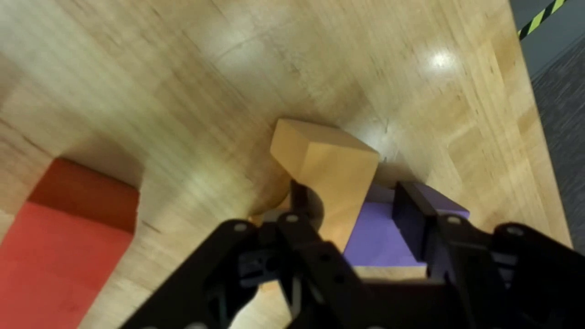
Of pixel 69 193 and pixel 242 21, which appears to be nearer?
pixel 69 193

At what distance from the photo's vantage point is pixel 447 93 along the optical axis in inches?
7.72

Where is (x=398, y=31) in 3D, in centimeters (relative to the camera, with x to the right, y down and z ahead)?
(5.3, -6.7, 16.9)

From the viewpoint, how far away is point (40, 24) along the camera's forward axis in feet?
0.396

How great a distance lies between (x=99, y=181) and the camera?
14.0cm

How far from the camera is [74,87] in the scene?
132mm

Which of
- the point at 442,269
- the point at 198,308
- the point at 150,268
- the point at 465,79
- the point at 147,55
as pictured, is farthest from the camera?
the point at 465,79

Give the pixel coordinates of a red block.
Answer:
(69,256)

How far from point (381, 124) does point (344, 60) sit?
4.4cm

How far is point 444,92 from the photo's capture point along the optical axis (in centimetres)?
19.5

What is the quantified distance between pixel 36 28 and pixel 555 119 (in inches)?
84.98

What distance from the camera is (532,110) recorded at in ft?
0.746

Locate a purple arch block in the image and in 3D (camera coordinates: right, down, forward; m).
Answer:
(379, 238), at (0.044, 0.037, 0.170)

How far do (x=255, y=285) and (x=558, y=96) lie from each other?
6.731 feet

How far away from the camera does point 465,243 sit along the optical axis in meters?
0.105

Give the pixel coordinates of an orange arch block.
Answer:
(340, 169)

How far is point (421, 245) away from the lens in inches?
5.33

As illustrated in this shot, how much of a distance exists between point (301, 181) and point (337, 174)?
1.7cm

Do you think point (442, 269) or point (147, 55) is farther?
point (147, 55)

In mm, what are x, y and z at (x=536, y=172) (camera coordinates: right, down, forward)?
(186, 6, 256)
